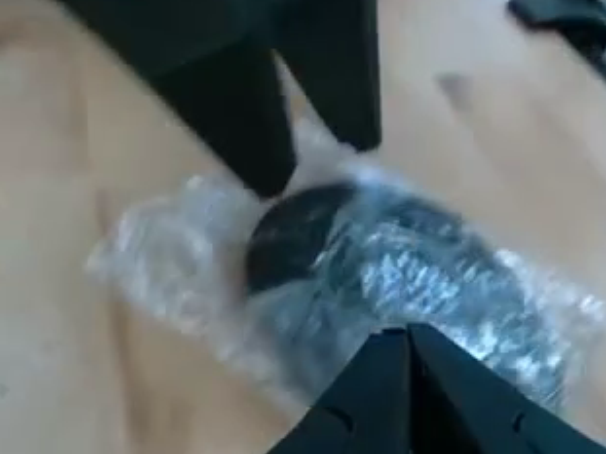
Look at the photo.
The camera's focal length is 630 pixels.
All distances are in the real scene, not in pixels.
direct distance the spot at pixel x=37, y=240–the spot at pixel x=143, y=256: 2.8cm
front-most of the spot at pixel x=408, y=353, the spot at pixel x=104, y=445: the spot at pixel x=408, y=353
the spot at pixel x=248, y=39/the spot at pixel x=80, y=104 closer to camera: the spot at pixel x=248, y=39
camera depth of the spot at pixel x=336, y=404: 7.5cm
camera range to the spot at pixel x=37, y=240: 17.3cm
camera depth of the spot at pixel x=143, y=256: 17.5cm
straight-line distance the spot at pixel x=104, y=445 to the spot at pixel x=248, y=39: 9.2cm
